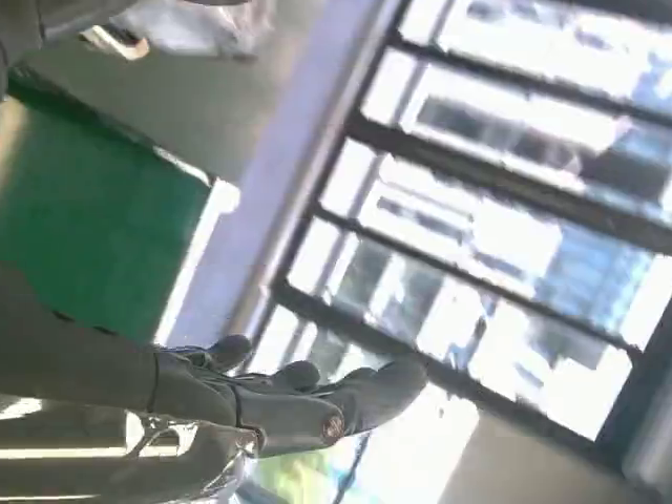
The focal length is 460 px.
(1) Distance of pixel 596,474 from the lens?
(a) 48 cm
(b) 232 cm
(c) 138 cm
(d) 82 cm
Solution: (b)
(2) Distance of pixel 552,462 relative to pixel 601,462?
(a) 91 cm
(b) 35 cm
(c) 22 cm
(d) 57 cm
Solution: (c)
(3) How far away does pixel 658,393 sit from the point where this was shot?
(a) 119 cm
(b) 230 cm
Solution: (b)
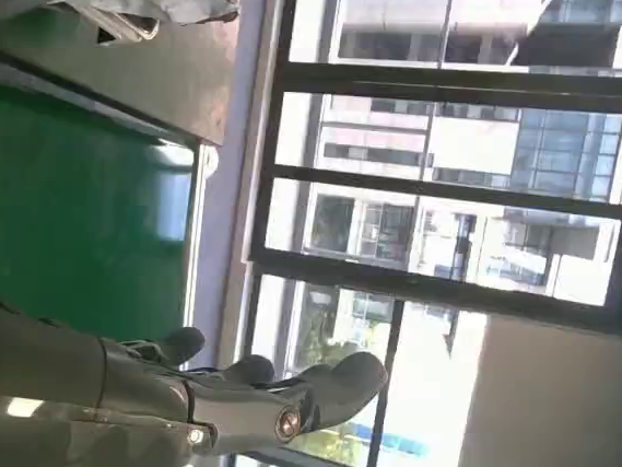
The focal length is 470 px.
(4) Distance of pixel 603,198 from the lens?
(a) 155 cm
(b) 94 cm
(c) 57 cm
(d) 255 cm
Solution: (d)
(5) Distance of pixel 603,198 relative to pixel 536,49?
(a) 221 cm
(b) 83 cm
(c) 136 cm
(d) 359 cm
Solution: (b)
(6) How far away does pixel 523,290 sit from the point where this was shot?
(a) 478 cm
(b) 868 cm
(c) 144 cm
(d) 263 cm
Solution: (d)
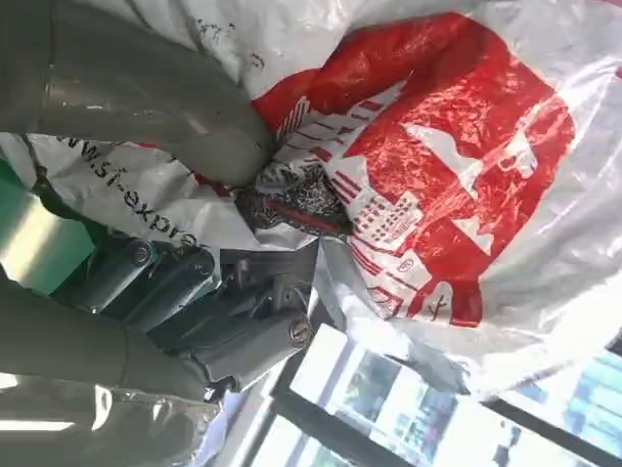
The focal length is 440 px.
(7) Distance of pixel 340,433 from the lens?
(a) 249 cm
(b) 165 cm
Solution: (a)
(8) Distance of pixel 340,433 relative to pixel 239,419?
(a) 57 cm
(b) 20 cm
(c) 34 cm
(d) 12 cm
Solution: (a)
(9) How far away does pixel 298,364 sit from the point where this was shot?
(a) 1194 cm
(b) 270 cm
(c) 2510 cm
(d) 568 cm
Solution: (b)
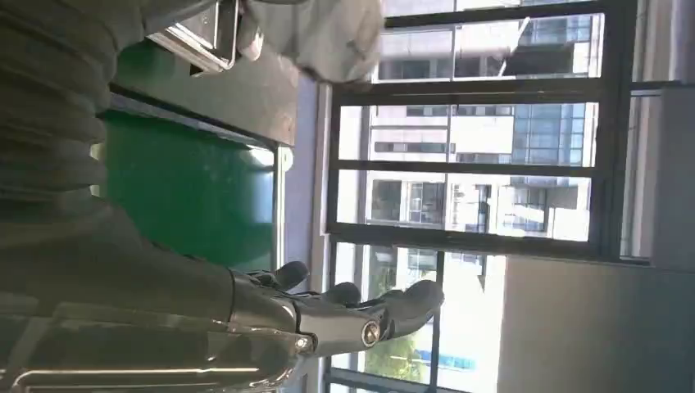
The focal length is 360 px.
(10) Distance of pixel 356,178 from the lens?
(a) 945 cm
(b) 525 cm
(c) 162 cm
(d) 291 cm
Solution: (d)
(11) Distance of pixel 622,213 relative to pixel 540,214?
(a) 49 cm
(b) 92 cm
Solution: (a)
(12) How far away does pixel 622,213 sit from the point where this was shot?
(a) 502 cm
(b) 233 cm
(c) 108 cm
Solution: (b)
